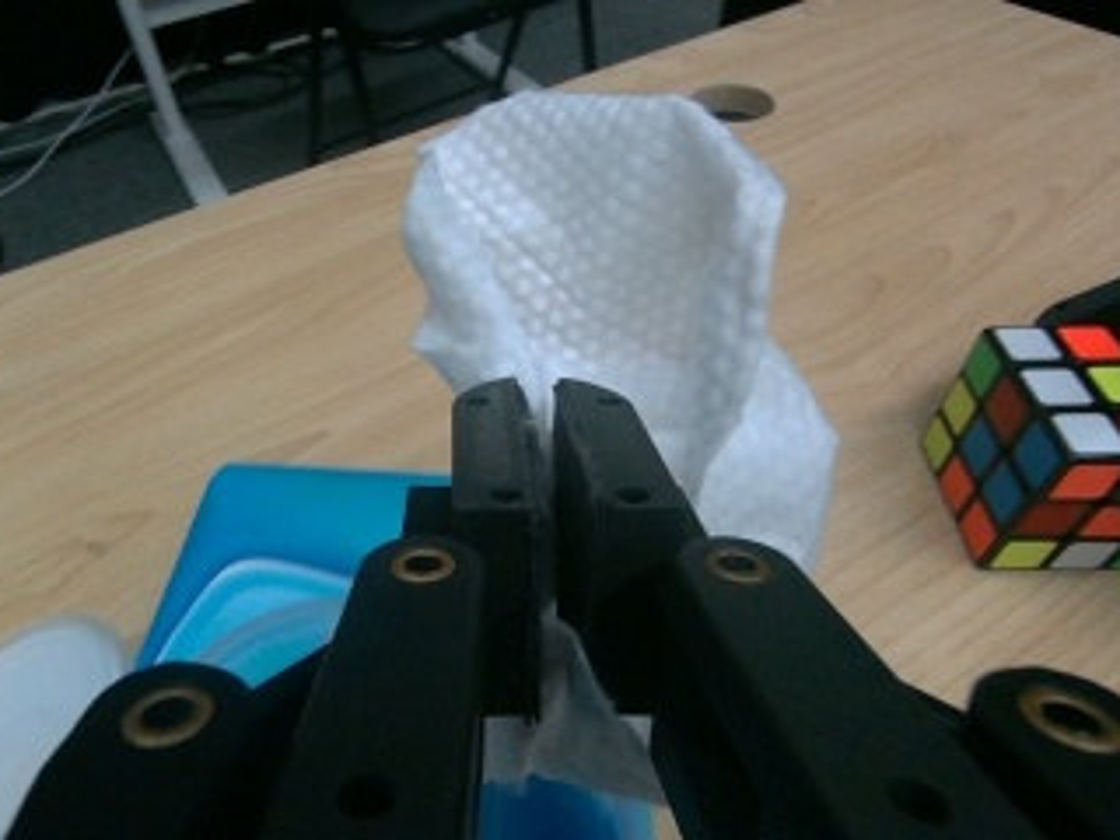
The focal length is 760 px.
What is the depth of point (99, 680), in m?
0.171
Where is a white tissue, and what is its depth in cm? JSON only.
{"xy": [652, 281], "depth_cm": 12.3}
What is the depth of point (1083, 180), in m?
0.382
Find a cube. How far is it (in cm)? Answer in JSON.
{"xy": [1069, 418], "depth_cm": 21.1}
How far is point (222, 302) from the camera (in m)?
0.367
